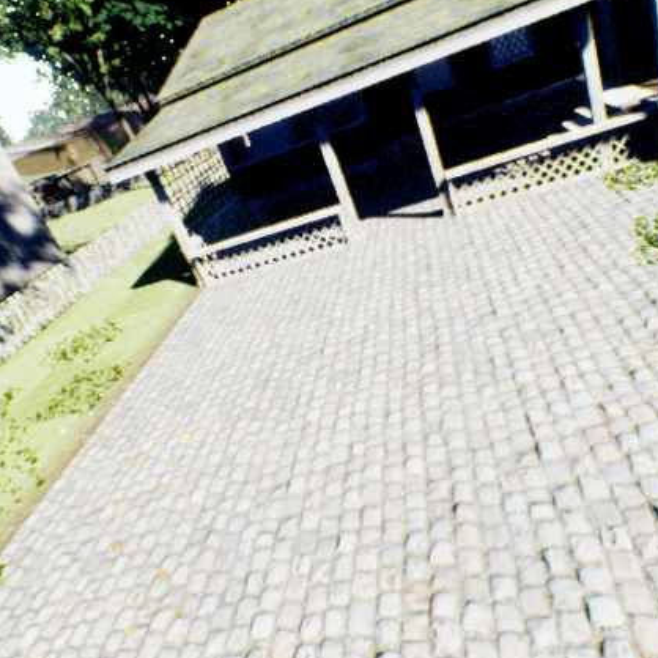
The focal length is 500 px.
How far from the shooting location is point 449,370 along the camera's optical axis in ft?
20.6

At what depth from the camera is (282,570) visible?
4.76m

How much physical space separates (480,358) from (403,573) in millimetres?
2799

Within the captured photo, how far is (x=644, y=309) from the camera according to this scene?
19.7ft

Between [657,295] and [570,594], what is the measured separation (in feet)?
12.7

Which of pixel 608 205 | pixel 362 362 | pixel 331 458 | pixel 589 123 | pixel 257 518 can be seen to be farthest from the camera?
pixel 589 123

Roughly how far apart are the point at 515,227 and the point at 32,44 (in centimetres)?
3529

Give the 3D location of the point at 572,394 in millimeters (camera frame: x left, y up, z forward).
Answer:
(-2416, -617, 5315)

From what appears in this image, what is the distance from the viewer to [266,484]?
573 cm

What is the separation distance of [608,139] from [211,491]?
30.0 feet

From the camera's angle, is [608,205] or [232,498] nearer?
[232,498]

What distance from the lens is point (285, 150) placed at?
13.5 metres

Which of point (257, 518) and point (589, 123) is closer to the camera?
point (257, 518)

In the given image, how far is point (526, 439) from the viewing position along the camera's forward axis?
5.04 metres

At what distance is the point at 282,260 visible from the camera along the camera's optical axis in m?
11.6

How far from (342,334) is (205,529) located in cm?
349

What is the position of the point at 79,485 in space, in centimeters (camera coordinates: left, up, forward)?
(339, -208, 694)

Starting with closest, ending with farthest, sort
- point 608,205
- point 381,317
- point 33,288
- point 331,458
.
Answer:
point 331,458
point 381,317
point 608,205
point 33,288

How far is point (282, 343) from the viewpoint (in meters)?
8.34

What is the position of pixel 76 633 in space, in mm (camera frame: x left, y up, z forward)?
(2363, -2792, 4946)

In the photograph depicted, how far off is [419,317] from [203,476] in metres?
3.68

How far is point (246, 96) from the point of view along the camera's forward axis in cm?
1030

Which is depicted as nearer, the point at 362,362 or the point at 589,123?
the point at 362,362
